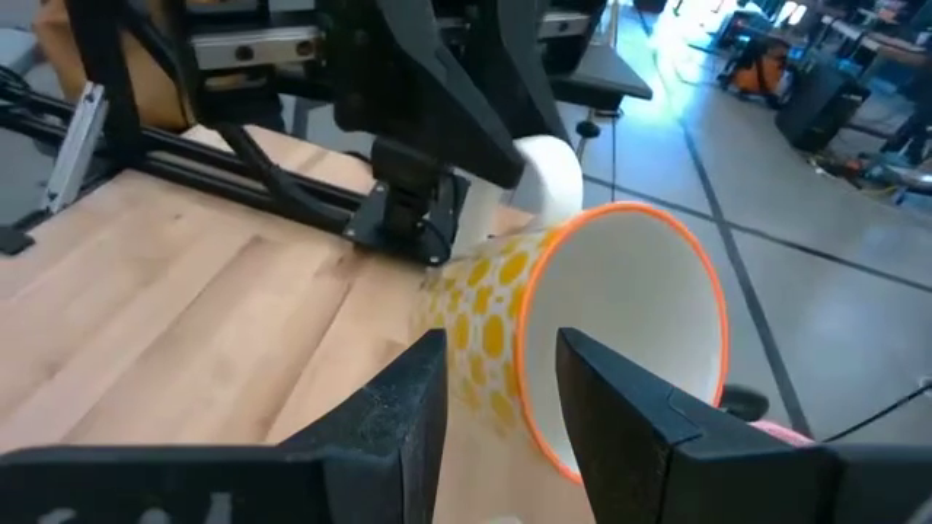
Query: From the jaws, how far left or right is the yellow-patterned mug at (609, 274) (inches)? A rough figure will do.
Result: 2 in right
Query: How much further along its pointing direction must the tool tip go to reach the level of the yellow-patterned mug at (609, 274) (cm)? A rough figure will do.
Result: around 7 cm
